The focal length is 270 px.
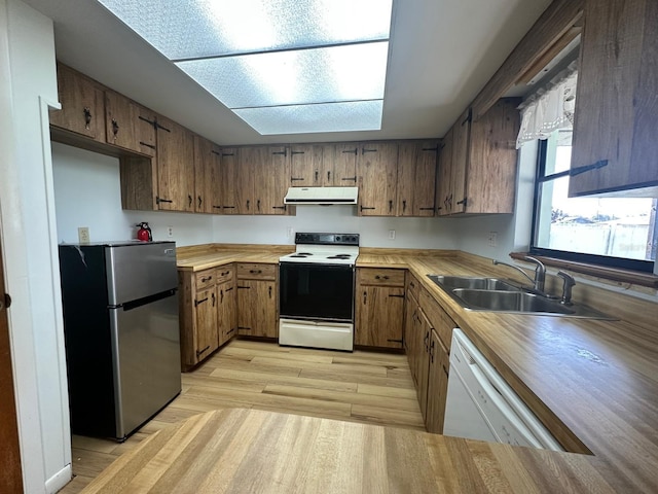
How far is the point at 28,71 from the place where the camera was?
1.15 meters

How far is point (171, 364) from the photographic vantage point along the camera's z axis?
193cm

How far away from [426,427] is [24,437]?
2017mm

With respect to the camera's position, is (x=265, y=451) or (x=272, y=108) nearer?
(x=265, y=451)

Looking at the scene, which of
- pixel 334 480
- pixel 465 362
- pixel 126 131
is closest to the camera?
pixel 334 480

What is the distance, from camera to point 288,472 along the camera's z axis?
40 cm

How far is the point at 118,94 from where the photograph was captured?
6.07 ft

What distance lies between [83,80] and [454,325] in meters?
2.52

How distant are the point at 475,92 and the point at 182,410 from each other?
2.95 meters

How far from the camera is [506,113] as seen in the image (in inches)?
71.9

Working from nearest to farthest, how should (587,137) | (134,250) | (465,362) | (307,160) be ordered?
(587,137) → (465,362) → (134,250) → (307,160)

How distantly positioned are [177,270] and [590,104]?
8.13 feet

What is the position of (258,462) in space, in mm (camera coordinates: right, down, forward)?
(-112, 342, 421)

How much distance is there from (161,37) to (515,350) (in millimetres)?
1922

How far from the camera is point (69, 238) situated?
1855 millimetres

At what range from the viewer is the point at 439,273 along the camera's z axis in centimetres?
204

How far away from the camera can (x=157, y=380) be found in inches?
71.0

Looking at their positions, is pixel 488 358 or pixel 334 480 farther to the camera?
pixel 488 358

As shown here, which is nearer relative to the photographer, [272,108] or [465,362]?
[465,362]

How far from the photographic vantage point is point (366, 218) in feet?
10.5

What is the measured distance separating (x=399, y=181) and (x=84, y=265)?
2.67 metres

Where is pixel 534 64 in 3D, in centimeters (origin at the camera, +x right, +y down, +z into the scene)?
(95, -84, 123)

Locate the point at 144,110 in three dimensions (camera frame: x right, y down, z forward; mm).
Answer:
(-1447, -1068, 2082)
